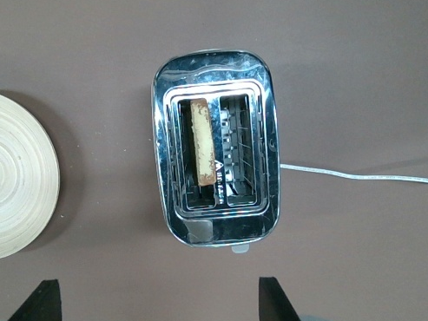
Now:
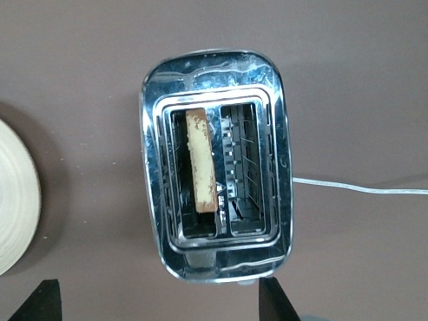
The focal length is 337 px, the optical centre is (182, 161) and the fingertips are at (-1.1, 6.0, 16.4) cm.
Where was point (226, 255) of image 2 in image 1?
[223, 223]
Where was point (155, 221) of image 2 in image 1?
[163, 193]
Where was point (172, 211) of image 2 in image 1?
[178, 185]
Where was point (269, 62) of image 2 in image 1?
[260, 61]
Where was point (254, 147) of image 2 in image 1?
[248, 132]
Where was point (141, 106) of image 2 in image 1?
[152, 96]
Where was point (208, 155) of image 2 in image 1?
[209, 135]
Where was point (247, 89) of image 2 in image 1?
[242, 83]
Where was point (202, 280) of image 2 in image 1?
[203, 245]
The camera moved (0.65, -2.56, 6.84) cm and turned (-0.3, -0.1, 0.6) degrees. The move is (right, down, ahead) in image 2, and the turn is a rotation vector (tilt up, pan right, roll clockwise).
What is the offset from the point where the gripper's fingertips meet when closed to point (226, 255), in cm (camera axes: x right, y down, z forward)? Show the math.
Match in image 1: (223, 223)
Lens distortion: small
Without the rotation = (223, 223) rotated by (0.3, 0.1, -0.6) degrees = (224, 221)
Disparity in y = 221 − 255 = -34 px
Pixels from centre = 221 − 161 = 60 px
Depth = (focal length × move down − pixels from centre × move ahead) / disparity = (337 × (-2.56) − 60 × 6.84) / (-34) = (-862.72 − 410.4) / (-34) = -1273.12 / (-34) = 37.4 cm
Right of the camera = (x − centre x) × depth / focal length = (226 − 182) × 37.4 / 337 = 4.9 cm
Down from the camera = (y − centre y) × depth / focal length = (255 − 161) × 37.4 / 337 = 10.4 cm
From the fingertips = (right, down, depth) − fingertips = (4.9, 10.4, 37.4) − (-1.1, 6.0, 16.4) = (6.0, 4.4, 21.0) cm
If I closed now, would that point be between the fingertips? no
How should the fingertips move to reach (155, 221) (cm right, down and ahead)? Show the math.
Match in image 1: (163, 193)
Lens distortion: small
Without the rotation = (163, 193) rotated by (0.3, 0.1, -0.6) degrees = (164, 191)
Disparity in y = 191 − 221 = -30 px
Pixels from centre = 191 − 161 = 30 px
Depth = (focal length × move down − pixels from centre × move ahead) / disparity = (337 × (-2.56) − 30 × 6.84) / (-30) = (-862.72 − 205.2) / (-30) = -1067.92 / (-30) = 35.6 cm
Right of the camera = (x − centre x) × depth / focal length = (155 − 182) × 35.6 / 337 = -2.9 cm
Down from the camera = (y − centre y) × depth / focal length = (221 − 161) × 35.6 / 337 = 6.3 cm
From the fingertips = (right, down, depth) − fingertips = (-2.9, 6.3, 35.6) − (-1.1, 6.0, 16.4) = (-1.8, 0.3, 19.2) cm
If I closed now, would that point be between the fingertips? no
